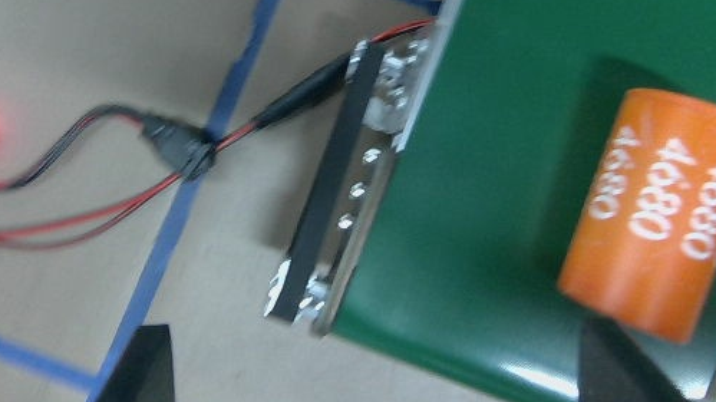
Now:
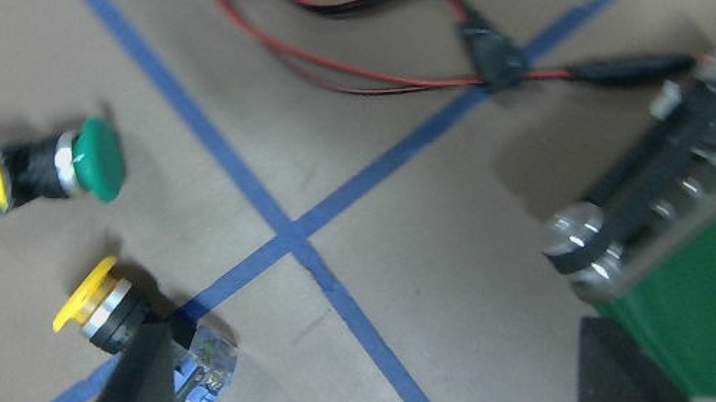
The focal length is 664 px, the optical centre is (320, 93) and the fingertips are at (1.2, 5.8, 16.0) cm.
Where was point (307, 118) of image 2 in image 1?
[60, 279]
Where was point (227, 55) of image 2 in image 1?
out of view
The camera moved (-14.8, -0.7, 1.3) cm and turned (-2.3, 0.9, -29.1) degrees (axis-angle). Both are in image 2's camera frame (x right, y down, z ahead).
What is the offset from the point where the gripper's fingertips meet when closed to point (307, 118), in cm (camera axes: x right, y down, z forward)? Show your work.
In image 1: (60, 279)
Lens distortion: small
Without the rotation = (60, 279) rotated by (2.3, -0.9, 29.1) degrees = (-1, 101)
Parallax in x = -1 - 307 = -308 px
Pixels from centre = -1 - 320 = -321 px
Depth = (focal length × move right - pixels from centre × move ahead) / parallax = (664 × (-14.8) - (-321) × 1.3) / (-308) = (-9827.2 - (-417.3)) / (-308) = -9409.9 / (-308) = 30.6 cm
Right of the camera = (x - centre x) × depth / focal length = (307 - 320) × 30.6 / 664 = -0.6 cm
Down from the camera = (y - centre y) × depth / focal length = (118 - 93) × 30.6 / 664 = 1.2 cm
Offset = (right, down, depth) - fingertips = (-0.6, 1.2, 30.6) - (1.2, 5.8, 16.0) = (-1.8, -4.6, 14.6) cm
Would closing now pinch that exact spot? no
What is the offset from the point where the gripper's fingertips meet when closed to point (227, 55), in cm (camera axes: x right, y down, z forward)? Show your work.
In image 1: out of view, so can't triangulate
Depth ≈ 30.0 cm
Right of the camera = (x - centre x) × depth / focal length = (227 - 320) × 30.0 / 664 = -4.2 cm
Down from the camera = (y - centre y) × depth / focal length = (55 - 93) × 30.0 / 664 = -1.7 cm
Offset = (right, down, depth) - fingertips = (-4.2, -1.7, 30.0) - (1.2, 5.8, 16.0) = (-5.4, -7.5, 14.0) cm
Would closing now pinch that exact spot? no
